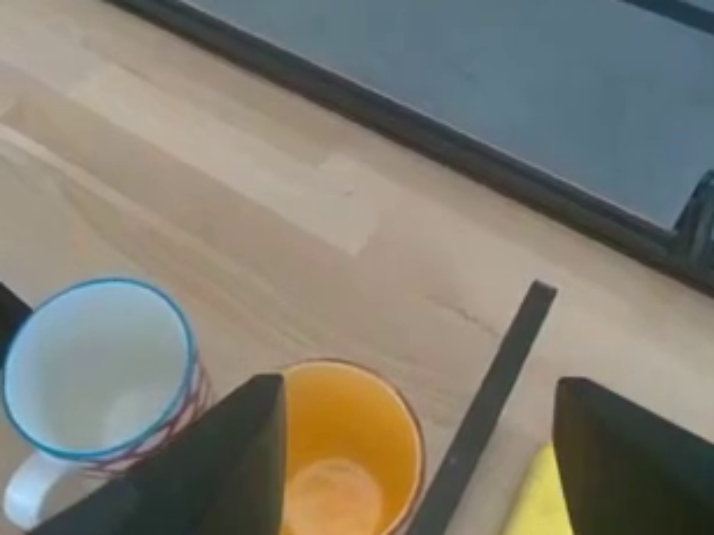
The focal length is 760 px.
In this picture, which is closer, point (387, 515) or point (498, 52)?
point (387, 515)

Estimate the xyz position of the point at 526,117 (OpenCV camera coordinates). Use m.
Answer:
(0.384, -0.338, 1.710)

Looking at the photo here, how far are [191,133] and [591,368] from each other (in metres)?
0.343

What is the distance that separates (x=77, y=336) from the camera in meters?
0.335

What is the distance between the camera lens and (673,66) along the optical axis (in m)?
1.773

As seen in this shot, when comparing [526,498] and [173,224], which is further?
[173,224]

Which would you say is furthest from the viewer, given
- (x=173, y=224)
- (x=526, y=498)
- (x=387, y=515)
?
(x=173, y=224)

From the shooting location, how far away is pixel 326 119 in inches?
23.30

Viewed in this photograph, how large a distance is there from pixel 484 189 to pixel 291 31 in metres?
1.454

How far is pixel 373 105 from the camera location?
1.920ft

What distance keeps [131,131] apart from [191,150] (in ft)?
0.176

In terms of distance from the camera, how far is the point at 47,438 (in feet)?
1.026

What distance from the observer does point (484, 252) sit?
0.524 m

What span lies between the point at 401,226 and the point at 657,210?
1.193 metres

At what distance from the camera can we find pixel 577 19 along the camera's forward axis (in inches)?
73.43

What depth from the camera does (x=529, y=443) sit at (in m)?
0.452

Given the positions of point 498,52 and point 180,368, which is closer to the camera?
point 180,368

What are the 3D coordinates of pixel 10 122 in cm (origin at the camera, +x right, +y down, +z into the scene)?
(-27.5, -11.5, 60.3)

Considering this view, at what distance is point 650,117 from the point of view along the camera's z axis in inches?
66.69

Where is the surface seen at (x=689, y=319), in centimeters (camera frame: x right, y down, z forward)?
(21.8, 3.4, 48.9)

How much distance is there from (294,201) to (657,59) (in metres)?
1.511

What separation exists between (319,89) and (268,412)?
0.534 meters

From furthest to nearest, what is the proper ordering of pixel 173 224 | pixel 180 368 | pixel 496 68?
pixel 496 68 → pixel 173 224 → pixel 180 368
